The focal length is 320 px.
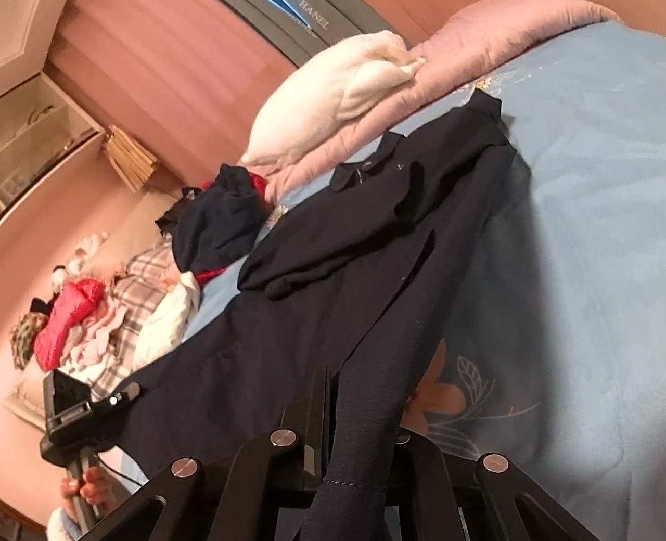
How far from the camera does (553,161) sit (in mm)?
242

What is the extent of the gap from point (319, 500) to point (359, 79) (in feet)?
2.35

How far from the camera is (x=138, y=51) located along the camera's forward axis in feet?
3.47

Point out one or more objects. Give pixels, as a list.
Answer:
- pink quilt [502, 24]

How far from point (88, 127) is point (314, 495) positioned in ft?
6.43

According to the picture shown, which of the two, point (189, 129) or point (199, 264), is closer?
point (199, 264)

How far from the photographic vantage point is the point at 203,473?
0.06 metres

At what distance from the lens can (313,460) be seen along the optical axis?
7.1cm

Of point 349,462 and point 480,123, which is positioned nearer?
point 349,462

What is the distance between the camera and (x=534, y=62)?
0.39 meters

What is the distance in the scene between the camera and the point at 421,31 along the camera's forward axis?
0.94m

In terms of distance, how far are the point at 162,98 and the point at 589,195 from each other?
165.4cm

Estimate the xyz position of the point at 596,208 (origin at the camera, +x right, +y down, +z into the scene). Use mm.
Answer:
(198, -51, 180)

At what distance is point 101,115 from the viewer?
126.5 cm

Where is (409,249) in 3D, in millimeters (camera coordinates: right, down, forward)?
(68, -19, 281)

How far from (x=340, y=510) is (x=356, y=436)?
23 millimetres

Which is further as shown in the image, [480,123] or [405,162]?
[405,162]

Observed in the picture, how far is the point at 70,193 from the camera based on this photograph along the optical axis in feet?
4.01
